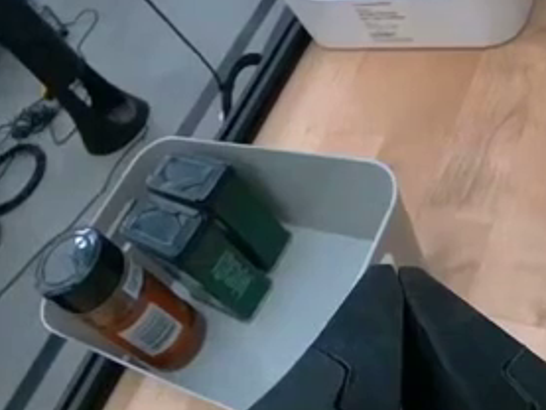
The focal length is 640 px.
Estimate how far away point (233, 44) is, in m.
2.15
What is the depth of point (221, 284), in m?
0.37
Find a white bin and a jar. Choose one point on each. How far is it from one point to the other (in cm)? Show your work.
White bin: at (470, 12), depth ≈ 43.0 cm
Jar: at (93, 278), depth ≈ 33.1 cm
Difference across the image ≈ 27.3 cm
Depth difference = 43.0 − 33.1 = 9.9 cm
Straight-line distance = √(difference across the image² + depth difference²) = √(27.3² + 9.9²) = 29.0 cm
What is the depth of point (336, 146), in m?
0.46
